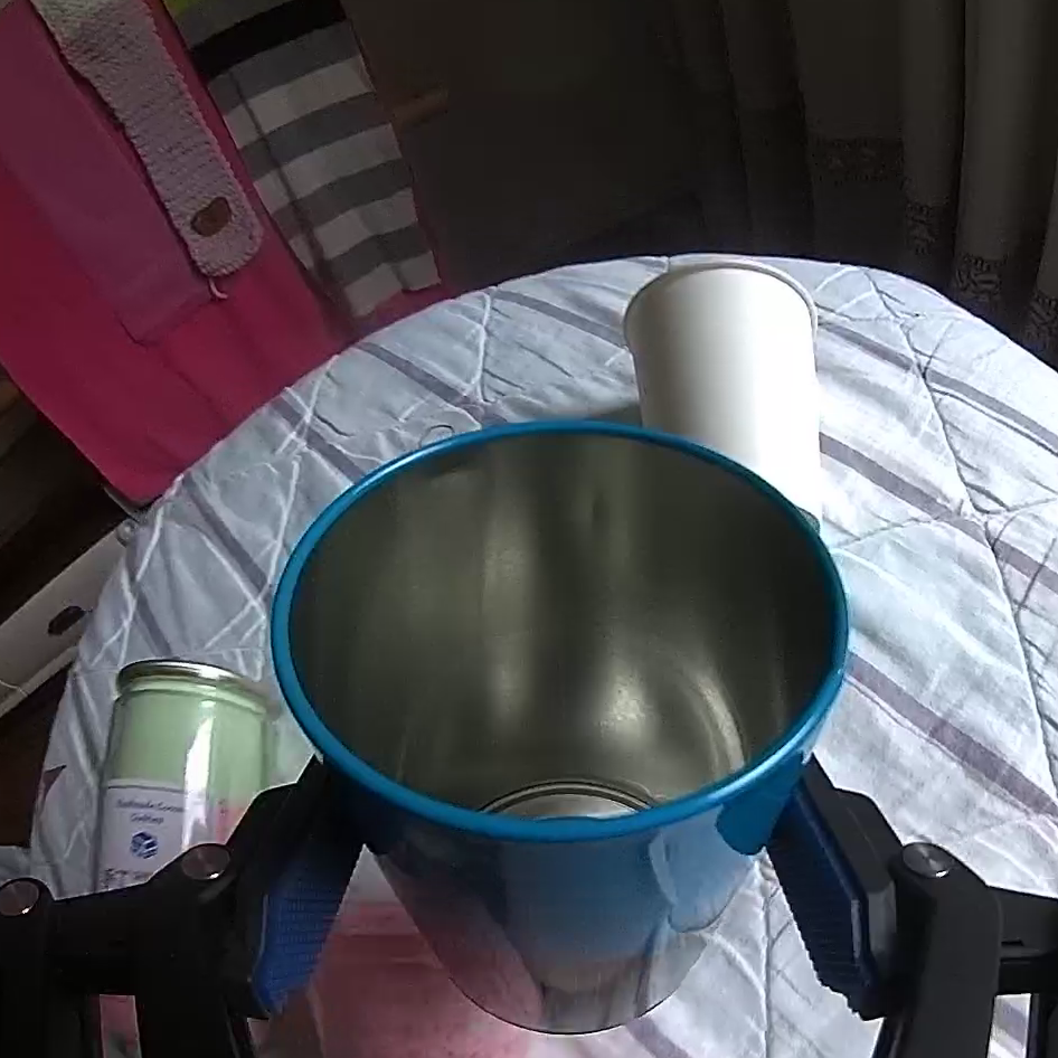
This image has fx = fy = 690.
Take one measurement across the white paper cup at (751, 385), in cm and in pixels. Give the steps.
Real size ≈ 6.3 cm
Edges: (636, 385), (818, 385)
Apparent size = 818 − 636 = 182 px
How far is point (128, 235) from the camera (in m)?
0.751
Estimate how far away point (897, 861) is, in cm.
7.4
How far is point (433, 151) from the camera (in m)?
1.031
